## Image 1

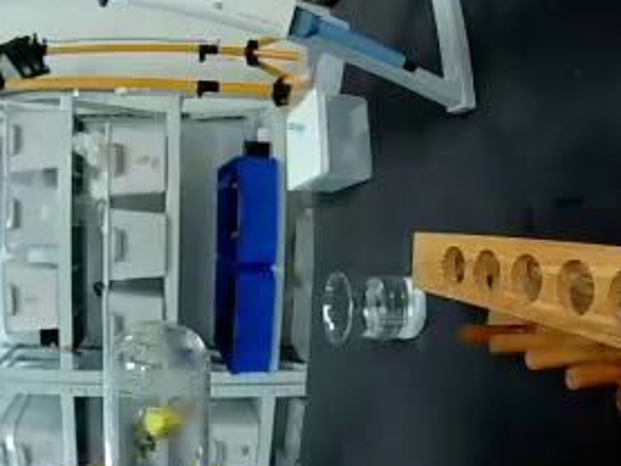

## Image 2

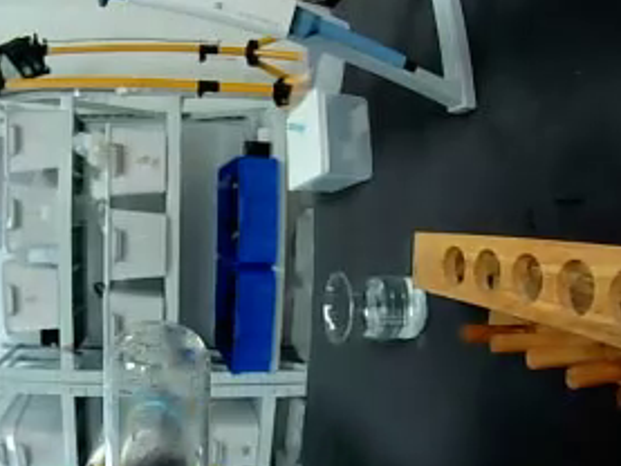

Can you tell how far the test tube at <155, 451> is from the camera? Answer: Roughly 9 cm
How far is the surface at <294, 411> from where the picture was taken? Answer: Roughly 209 cm
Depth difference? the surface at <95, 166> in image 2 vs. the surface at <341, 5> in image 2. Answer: Roughly 100 cm
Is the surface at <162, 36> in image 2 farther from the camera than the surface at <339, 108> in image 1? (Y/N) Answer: Y
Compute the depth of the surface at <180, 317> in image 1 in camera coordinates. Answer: Roughly 228 cm
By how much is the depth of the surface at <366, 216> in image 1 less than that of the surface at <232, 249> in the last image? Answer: 153 cm
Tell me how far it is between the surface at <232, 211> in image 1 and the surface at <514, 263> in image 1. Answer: Roughly 196 cm
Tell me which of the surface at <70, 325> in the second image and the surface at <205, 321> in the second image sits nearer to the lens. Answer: The surface at <70, 325> in the second image
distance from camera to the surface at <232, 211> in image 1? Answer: Roughly 211 cm
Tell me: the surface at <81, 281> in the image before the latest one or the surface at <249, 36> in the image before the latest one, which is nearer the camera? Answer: The surface at <81, 281> in the image before the latest one
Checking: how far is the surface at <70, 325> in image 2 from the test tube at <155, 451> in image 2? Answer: Roughly 178 cm
